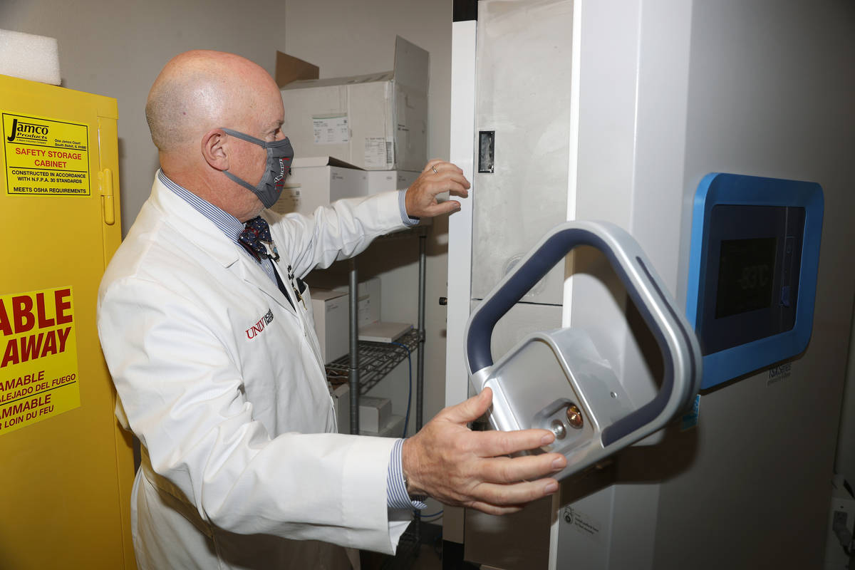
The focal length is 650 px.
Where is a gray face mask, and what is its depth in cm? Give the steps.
Position in the image: (270, 167)
Opposite edges: (264, 141), (270, 206)
Span in the image = sqrt((270 - 264)^2 + (206 - 141)^2) = 65 px
Real span ≈ 10.3 cm
Distance from the camera = focal length * real span / span in the image = 650 * 10.3 / 65 = 103.0 cm
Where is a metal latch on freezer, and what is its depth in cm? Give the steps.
Position in the image: (573, 357)
Opposite edges: (568, 475), (593, 221)
Span in the image = sqrt((593 - 568)^2 + (475 - 221)^2) = 255 px
Real span ≈ 23.6 cm
Distance from the camera = focal length * real span / span in the image = 650 * 23.6 / 255 = 60.2 cm
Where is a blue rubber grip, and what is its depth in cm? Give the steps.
Position in the image: (534, 276)
Opposite edges: (509, 279), (693, 378)
Span in the image = sqrt((693 - 509)^2 + (378 - 279)^2) = 209 px
Real span ≈ 20.1 cm
Distance from the camera = focal length * real span / span in the image = 650 * 20.1 / 209 = 62.5 cm
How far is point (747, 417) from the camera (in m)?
0.787
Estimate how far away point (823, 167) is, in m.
0.843
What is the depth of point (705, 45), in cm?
64.0
